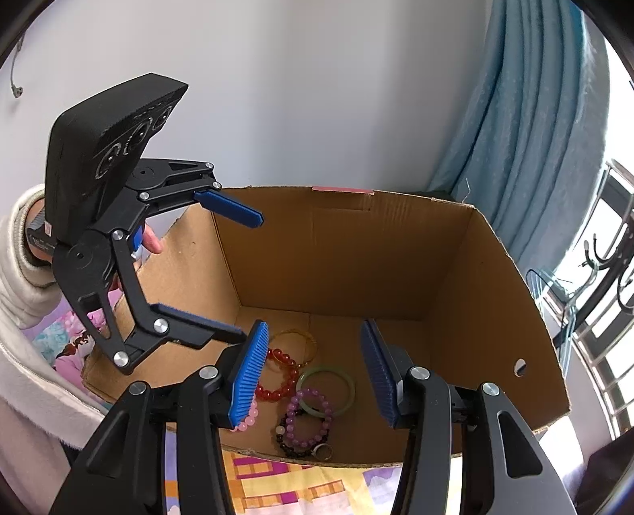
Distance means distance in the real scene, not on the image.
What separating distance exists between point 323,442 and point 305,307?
0.200 m

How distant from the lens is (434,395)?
0.205 feet

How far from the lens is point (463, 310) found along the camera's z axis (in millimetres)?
241

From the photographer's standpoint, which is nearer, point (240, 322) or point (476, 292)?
point (476, 292)

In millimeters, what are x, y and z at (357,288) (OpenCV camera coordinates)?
(56, 42, 333)

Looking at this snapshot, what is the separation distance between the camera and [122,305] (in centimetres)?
12.5

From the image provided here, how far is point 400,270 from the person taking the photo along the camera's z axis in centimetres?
30.4

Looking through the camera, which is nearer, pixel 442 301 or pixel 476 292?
pixel 476 292

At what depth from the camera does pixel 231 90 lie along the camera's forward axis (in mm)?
570

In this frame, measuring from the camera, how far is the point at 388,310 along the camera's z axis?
1.170 ft

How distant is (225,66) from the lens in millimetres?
512

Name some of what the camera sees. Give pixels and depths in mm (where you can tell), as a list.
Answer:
- green bangle (327, 385)
- open cardboard box (399, 246): 280 mm
- blue curtain (532, 118)
- patterned cloth (278, 488)

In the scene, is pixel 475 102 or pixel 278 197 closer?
pixel 278 197

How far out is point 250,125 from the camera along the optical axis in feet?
2.179

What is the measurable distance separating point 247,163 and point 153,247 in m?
0.664

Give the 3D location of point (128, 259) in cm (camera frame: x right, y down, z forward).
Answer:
(-10.1, 0.0, 10.5)

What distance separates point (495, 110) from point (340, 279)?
831 millimetres

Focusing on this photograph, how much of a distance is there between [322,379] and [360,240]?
0.605 feet
